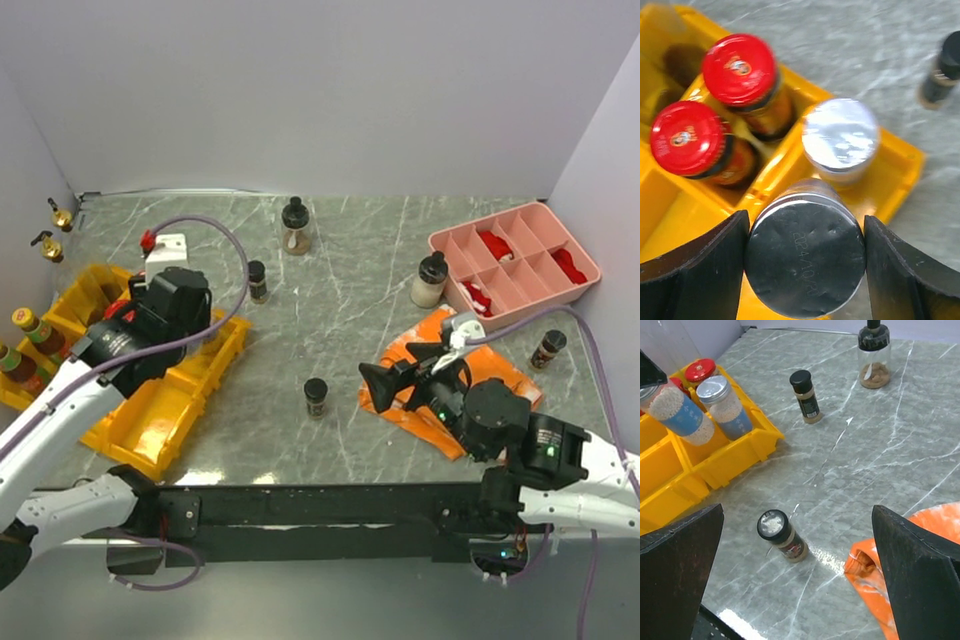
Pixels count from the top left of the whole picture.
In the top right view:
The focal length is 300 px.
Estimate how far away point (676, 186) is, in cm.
36.7
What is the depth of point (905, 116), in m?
0.381
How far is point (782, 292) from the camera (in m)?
0.131
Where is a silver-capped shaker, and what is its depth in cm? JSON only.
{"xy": [805, 256], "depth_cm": 13.1}
